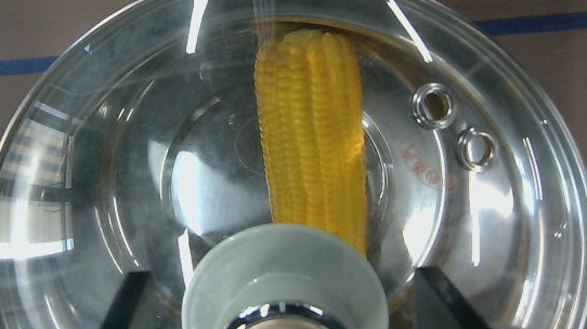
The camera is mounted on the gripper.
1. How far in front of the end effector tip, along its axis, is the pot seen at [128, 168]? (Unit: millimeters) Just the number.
112
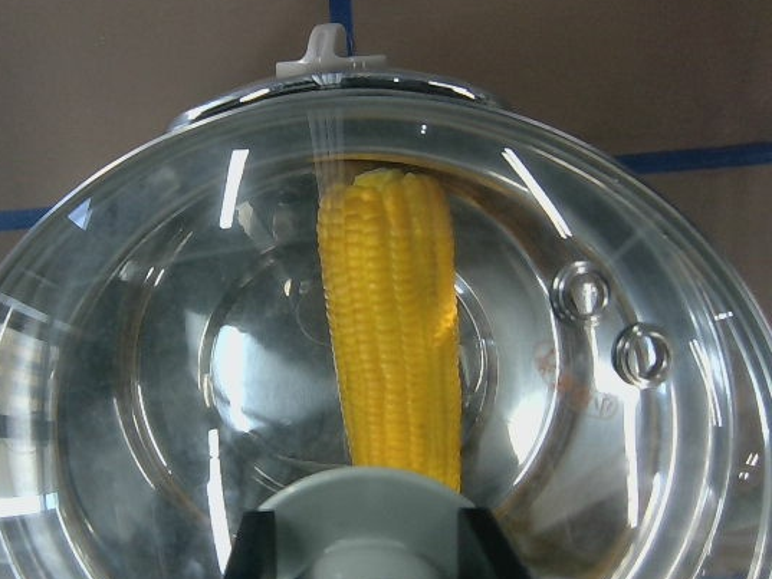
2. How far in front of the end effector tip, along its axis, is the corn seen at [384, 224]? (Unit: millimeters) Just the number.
81
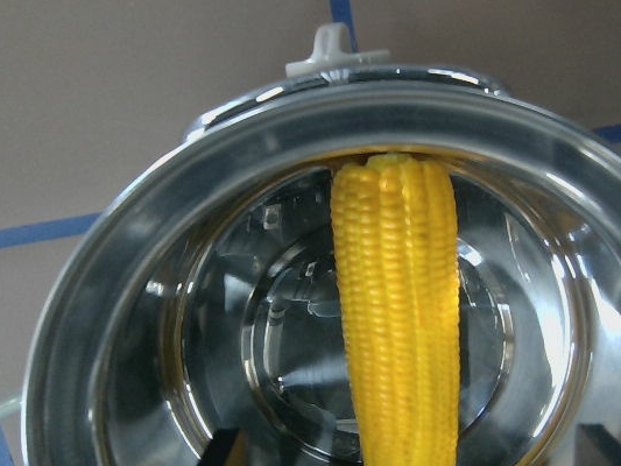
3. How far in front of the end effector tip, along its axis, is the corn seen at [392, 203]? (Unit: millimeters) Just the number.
45
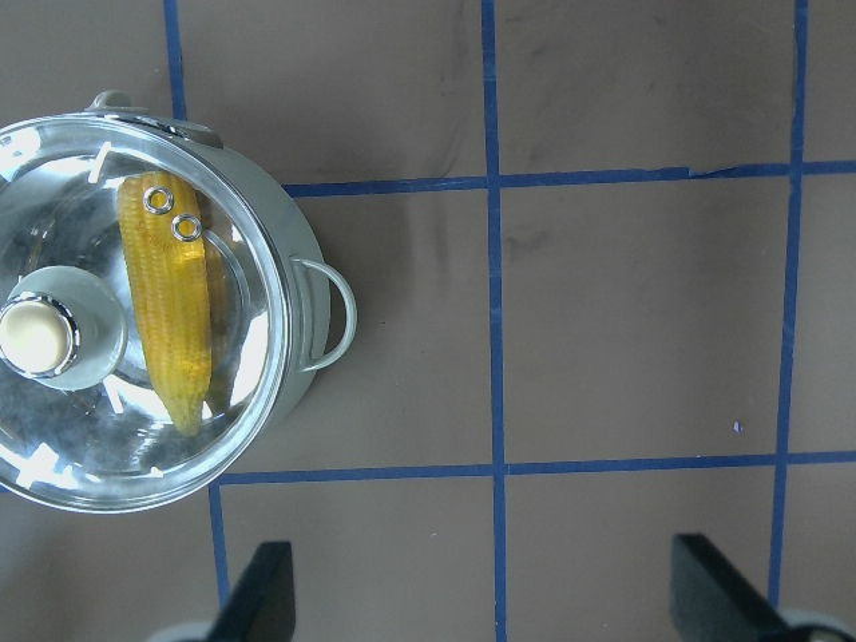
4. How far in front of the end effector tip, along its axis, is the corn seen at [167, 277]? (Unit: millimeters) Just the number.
256
